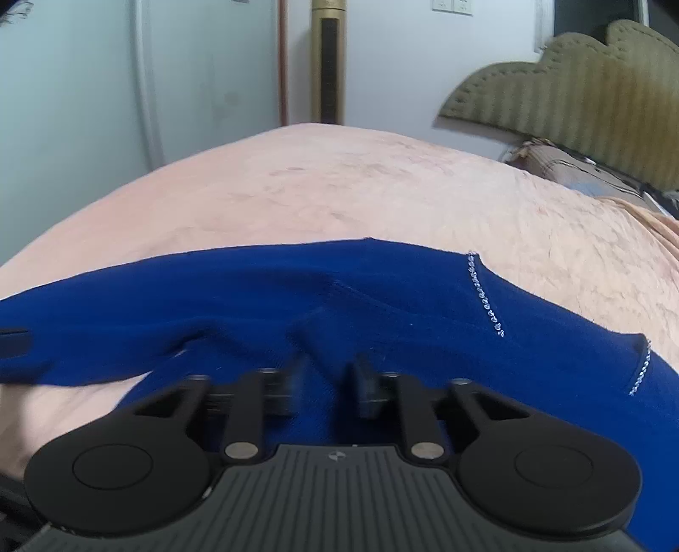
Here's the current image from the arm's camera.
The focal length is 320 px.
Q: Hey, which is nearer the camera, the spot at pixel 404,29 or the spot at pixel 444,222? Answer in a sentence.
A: Weighing the spot at pixel 404,29 against the spot at pixel 444,222 for camera distance, the nearer is the spot at pixel 444,222.
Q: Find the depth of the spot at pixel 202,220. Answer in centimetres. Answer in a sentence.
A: The distance from the camera to the spot at pixel 202,220 comes out to 31.2 cm.
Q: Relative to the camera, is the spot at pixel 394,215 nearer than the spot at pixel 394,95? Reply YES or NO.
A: YES.
